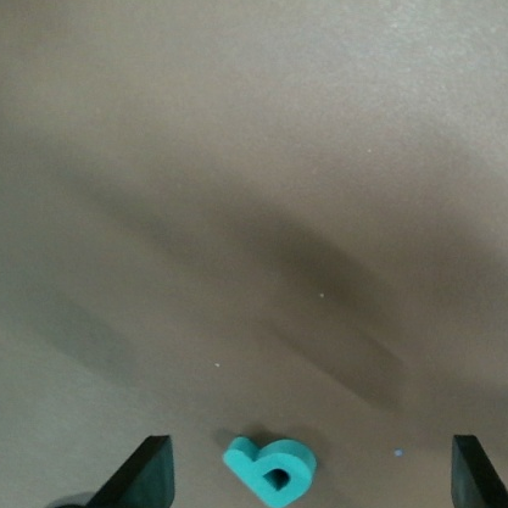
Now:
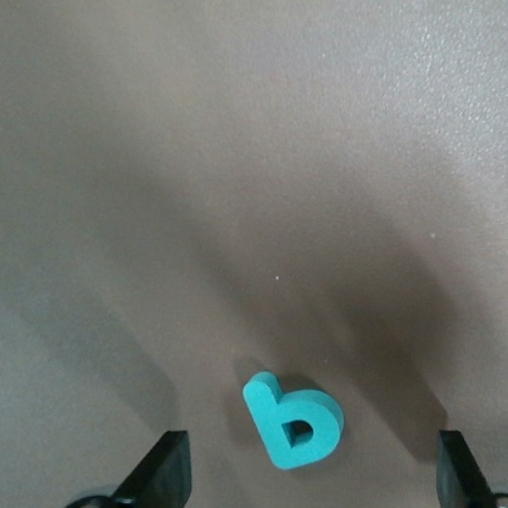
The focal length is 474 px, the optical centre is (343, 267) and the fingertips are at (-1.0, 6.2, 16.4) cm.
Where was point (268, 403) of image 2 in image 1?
[246, 462]
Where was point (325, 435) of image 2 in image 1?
[299, 476]
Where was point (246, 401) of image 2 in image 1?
[227, 464]
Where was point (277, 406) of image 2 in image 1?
[254, 463]
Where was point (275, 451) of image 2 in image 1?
[263, 494]
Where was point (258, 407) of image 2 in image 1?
[238, 467]
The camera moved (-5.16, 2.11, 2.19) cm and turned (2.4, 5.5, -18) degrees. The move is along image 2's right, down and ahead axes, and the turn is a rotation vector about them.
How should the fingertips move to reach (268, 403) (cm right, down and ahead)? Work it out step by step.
Same point in image 1: (246, 462)
Lens distortion: small
Corrected for the turn = (246, 462) rotated by (-2.4, -5.5, 18) degrees = (134, 443)
Parallax in x = 134 - 268 = -134 px
Pixels from centre = 134 - 343 = -209 px
Depth = (focal length · move right - pixels from centre · move ahead) / parallax = (474 · (-5.16) - (-209) · 2.19) / (-134) = (-2445.84 - (-457.71)) / (-134) = -1988.13 / (-134) = 14.8 cm
Right of the camera = (x - centre x) · depth / focal length = (268 - 343) · 14.8 / 474 = -2.3 cm
Down from the camera = (y - centre y) · depth / focal length = (403 - 267) · 14.8 / 474 = 4.2 cm
Offset = (right, down, depth) - fingertips = (-2.3, 4.2, 14.8) - (-1.0, 6.2, 16.4) = (-1.3, -2.0, -1.6) cm
Would the fingertips close on that exact spot? no
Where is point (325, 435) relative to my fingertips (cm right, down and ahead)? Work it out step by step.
Same point in image 1: (299, 476)
Lens distortion: small
Corrected for the turn = (299, 476) rotated by (-2.4, -5.5, 18) degrees = (183, 472)
Parallax in x = 183 - 325 = -142 px
Pixels from centre = 183 - 343 = -160 px
Depth = (focal length · move right - pixels from centre · move ahead) / parallax = (474 · (-5.16) - (-160) · 2.19) / (-142) = (-2445.84 - (-350.4)) / (-142) = -2095.44 / (-142) = 14.8 cm
Right of the camera = (x - centre x) · depth / focal length = (325 - 343) · 14.8 / 474 = -0.6 cm
Down from the camera = (y - centre y) · depth / focal length = (435 - 267) · 14.8 / 474 = 5.2 cm
Offset = (right, down, depth) - fingertips = (-0.6, 5.2, 14.8) - (-1.0, 6.2, 16.4) = (0.4, -1.0, -1.6) cm
Would the fingertips close on that exact spot? maybe
